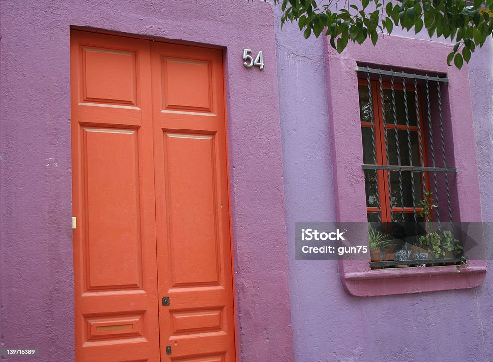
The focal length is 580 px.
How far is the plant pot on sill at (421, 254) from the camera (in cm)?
513.7
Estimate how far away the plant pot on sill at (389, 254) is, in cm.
506.2
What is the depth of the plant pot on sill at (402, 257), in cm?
509.8
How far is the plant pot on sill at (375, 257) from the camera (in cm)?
495.7
